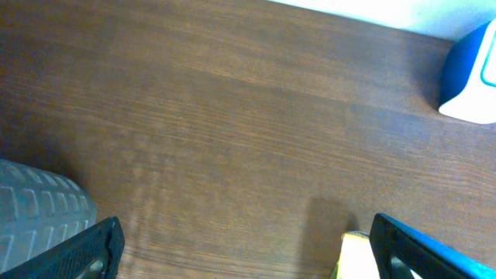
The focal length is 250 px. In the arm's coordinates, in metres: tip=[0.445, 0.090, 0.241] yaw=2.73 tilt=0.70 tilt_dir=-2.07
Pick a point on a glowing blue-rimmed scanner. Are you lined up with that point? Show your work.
Glowing blue-rimmed scanner: pixel (469, 73)
Where the gripper would land, going straight down: (235, 209)
Gap right in the picture ≈ 0.317 m
Gap up in the picture ≈ 0.183 m
Picture right, in the arm's axes = (cos(yaw), sin(yaw)) = (cos(2.73), sin(2.73)) = (-0.916, 0.400)
Picture up, in the arm's axes = (-sin(yaw), cos(yaw)) = (-0.400, -0.916)
Move = gap right × picture right + gap up × picture up = 0.317 × (-0.916, 0.400) + 0.183 × (-0.400, -0.916) = (-0.364, -0.041) m
Target = tip + move = (0.445, 0.090) + (-0.364, -0.041) = (0.081, 0.049) m
Length of the move = √((-0.364)² + (-0.041)²) = 0.366 m
Lined up (within 0.02 m)? 0.366 ≥ 0.02, so no
